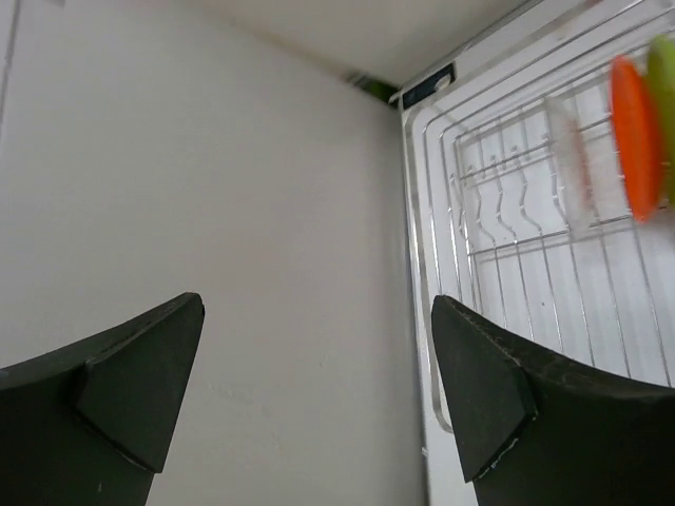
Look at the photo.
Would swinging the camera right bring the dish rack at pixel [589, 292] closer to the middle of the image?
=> yes
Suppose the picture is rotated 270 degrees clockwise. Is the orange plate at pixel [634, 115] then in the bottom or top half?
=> top
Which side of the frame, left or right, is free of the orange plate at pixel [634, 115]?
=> left
